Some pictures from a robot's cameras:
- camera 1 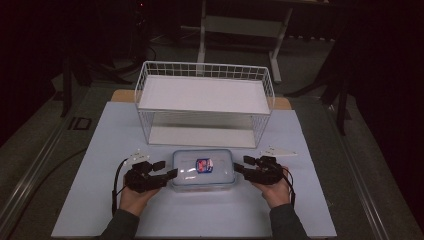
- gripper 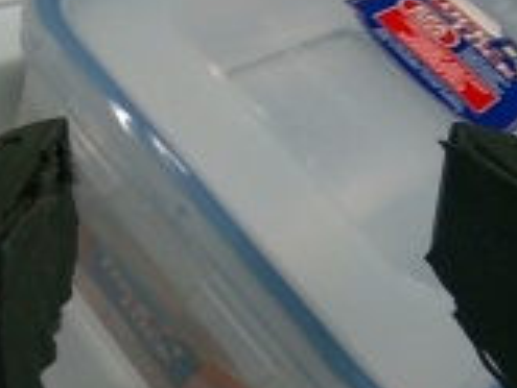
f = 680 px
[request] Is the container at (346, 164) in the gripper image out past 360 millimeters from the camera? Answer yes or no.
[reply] No
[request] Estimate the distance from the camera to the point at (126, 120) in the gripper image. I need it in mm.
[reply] Roughly 124 millimeters.
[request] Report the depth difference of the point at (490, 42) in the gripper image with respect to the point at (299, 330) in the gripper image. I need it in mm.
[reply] My estimate is 80 millimeters.
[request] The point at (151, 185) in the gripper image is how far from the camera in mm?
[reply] Approximately 125 millimeters.
